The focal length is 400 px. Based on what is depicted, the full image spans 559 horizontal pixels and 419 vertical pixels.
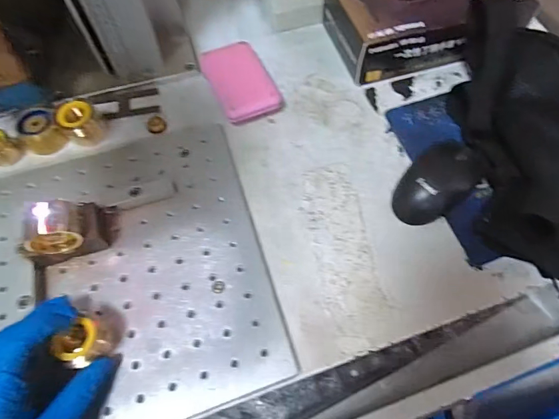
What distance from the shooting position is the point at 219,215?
0.394m

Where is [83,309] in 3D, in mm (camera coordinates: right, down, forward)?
(-164, 83, 354)

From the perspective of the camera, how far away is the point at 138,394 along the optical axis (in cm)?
32.4

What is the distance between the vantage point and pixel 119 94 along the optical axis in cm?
47.8

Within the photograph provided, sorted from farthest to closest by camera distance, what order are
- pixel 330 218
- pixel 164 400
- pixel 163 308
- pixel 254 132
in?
1. pixel 254 132
2. pixel 330 218
3. pixel 163 308
4. pixel 164 400

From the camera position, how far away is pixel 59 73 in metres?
0.451

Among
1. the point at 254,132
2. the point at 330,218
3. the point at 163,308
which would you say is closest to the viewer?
the point at 163,308

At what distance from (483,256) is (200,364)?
27.0cm

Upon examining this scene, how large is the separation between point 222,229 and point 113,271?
0.102 m

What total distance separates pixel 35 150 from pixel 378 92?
0.382 meters

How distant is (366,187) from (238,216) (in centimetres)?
13.4

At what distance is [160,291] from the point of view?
0.362 m

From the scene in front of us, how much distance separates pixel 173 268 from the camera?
0.370 m

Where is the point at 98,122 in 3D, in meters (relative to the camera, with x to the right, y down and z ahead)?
(-0.192, -0.094, 0.433)

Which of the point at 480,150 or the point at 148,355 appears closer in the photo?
the point at 148,355

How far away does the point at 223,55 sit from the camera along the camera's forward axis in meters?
0.458

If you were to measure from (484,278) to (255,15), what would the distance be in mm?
423

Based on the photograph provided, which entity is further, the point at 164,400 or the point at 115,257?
the point at 115,257

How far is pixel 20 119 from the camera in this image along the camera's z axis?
41.9cm

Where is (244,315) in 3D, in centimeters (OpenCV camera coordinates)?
(-3.0, 9.0, 35.2)

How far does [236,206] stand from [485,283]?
0.799ft

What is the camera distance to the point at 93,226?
0.361m

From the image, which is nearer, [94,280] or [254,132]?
[94,280]
